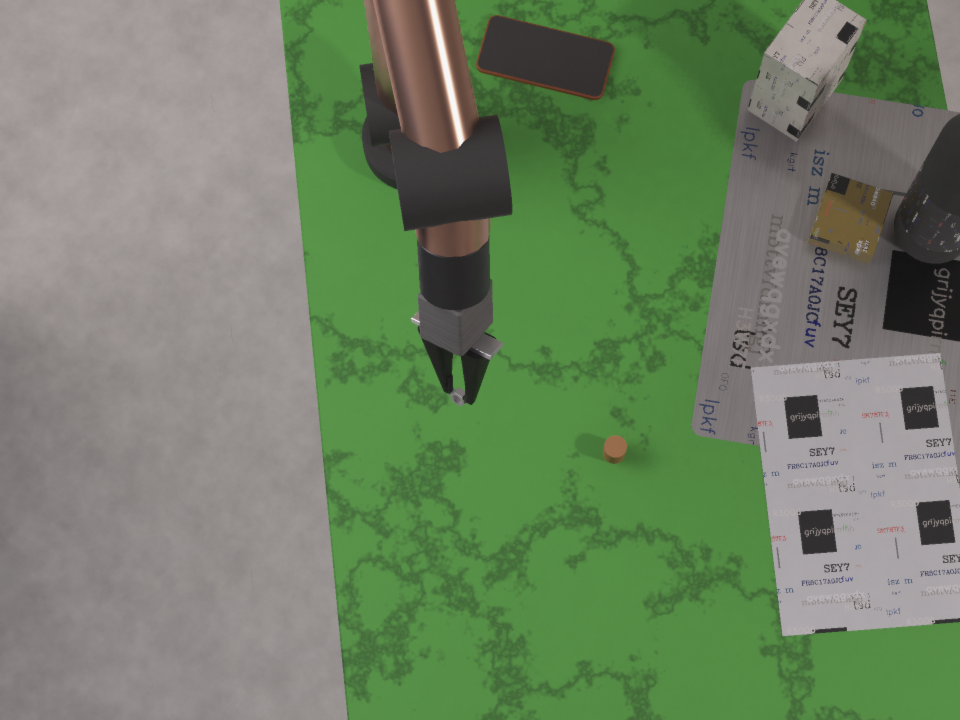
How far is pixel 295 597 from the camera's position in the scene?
9.851 ft

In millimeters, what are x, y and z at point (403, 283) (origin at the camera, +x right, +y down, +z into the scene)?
(-85, -85, 2250)

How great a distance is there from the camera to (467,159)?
1715 mm

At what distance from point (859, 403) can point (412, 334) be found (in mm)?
497

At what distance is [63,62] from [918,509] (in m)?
1.69

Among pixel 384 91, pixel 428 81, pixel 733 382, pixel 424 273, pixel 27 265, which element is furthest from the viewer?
pixel 27 265

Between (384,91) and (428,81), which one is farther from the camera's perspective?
(384,91)

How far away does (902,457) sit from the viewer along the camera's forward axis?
2191 millimetres

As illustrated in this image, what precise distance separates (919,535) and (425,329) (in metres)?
0.63

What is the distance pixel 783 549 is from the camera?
7.101 ft

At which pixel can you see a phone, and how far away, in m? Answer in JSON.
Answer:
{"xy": [545, 57], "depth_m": 2.313}

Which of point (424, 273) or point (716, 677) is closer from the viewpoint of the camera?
point (424, 273)

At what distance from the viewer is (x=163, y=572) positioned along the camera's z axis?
118.68 inches

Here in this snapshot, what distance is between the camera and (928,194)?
2105 mm

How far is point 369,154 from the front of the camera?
225.5 centimetres

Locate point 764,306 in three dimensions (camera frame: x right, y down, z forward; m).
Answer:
(0.316, -0.059, 2.239)

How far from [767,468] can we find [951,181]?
0.37 metres

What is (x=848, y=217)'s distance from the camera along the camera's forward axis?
2236mm
